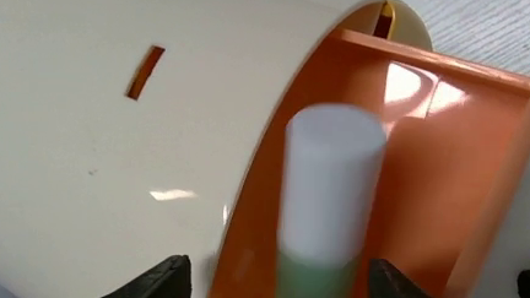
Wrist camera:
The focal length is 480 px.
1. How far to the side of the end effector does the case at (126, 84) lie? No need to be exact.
Left: 6 centimetres
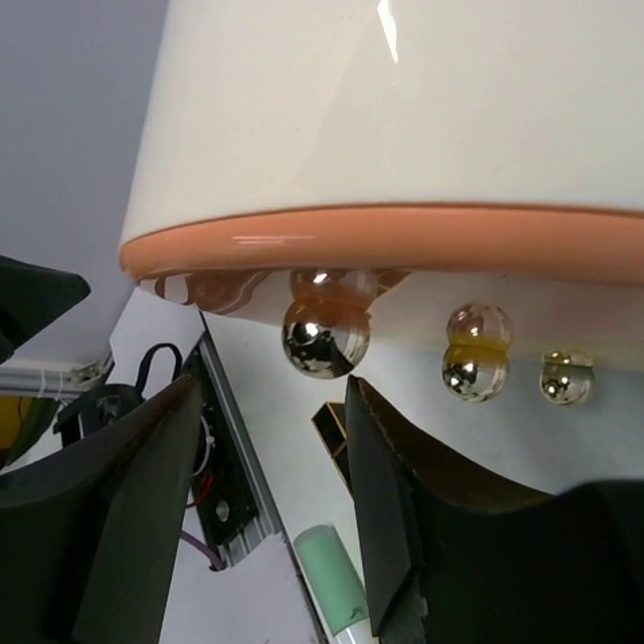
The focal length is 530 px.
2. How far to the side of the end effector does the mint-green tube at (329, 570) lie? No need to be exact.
Right: 3 centimetres
